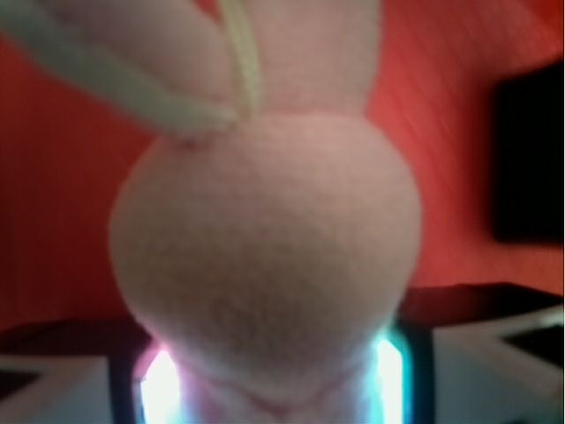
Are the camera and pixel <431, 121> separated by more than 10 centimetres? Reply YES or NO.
NO
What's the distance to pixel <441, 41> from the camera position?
The distance from the camera to pixel <441, 41> comes out to 6.5 centimetres.
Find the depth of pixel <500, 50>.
Pixel <500, 50> lies at roughly 6.9 centimetres from the camera.
